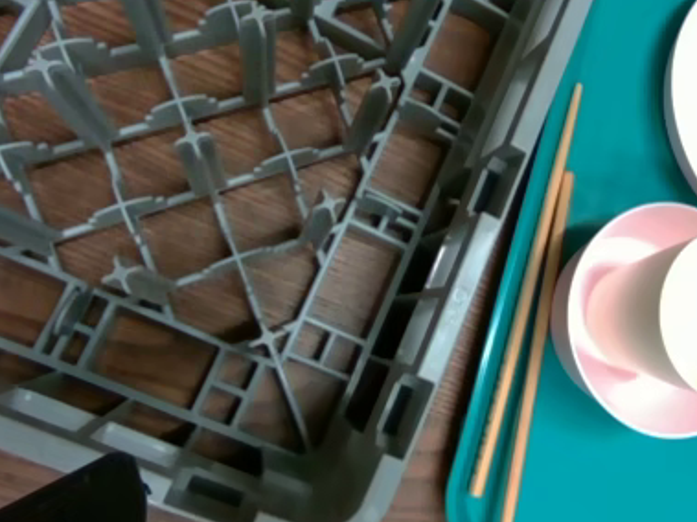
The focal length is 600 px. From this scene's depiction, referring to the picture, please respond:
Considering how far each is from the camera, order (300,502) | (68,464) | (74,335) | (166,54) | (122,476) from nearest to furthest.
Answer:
(122,476), (68,464), (300,502), (74,335), (166,54)

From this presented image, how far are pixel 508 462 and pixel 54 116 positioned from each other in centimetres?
28.2

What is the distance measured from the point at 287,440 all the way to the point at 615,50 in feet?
0.957

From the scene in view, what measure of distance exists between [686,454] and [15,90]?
398mm

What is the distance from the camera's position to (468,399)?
1.028ft

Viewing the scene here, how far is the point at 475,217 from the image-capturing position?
22.3 centimetres

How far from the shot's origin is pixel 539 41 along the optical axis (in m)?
0.251

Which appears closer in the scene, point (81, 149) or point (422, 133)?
point (81, 149)

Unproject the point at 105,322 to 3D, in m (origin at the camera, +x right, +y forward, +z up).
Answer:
(-0.106, 0.280, -0.027)

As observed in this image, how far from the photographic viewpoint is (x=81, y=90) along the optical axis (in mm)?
242

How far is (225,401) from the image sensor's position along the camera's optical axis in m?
0.291

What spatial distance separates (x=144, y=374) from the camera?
0.293m

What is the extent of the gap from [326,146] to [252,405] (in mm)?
135

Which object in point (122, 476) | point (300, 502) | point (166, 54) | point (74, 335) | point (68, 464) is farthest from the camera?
point (166, 54)

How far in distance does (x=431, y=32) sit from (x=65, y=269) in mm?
214

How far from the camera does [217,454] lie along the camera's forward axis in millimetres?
286

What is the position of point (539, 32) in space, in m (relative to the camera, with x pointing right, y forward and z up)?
(0.083, 0.253, 0.100)

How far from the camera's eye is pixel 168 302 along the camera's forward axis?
285 millimetres

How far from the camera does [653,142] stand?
34.3 centimetres

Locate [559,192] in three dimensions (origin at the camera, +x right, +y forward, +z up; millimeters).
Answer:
(120, 327, 39)

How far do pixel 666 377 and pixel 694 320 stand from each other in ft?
0.092

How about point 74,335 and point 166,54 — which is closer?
point 74,335
